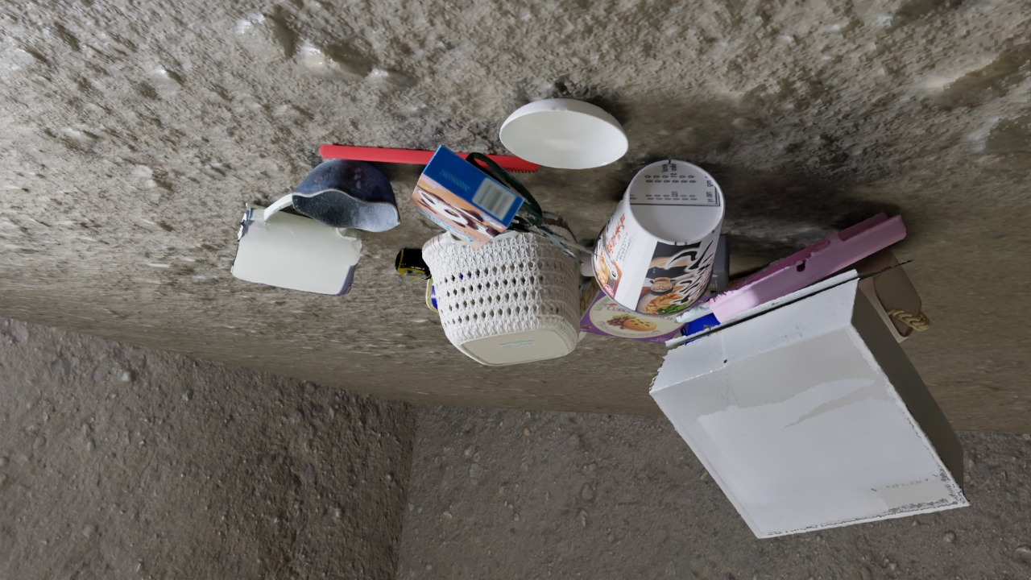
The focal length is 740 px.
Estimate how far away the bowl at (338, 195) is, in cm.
75.0
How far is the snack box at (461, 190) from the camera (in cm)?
69.7
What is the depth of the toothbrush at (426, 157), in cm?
70.6
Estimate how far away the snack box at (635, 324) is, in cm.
101.1
